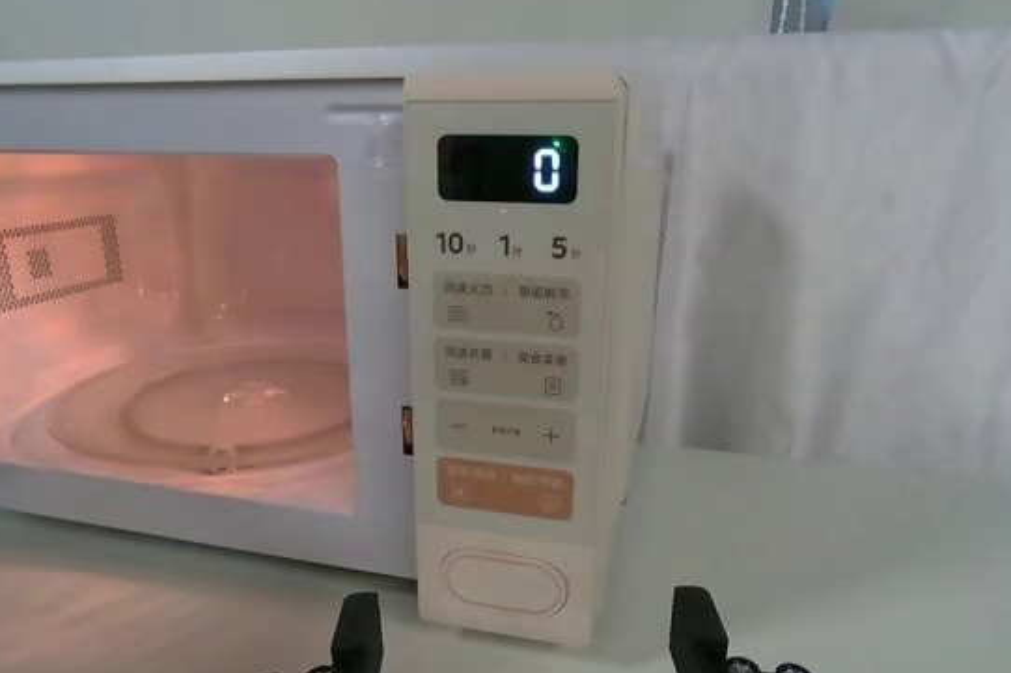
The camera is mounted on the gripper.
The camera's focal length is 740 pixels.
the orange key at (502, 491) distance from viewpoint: 31.5cm
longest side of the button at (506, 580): 5.6cm
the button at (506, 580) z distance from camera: 32.9cm
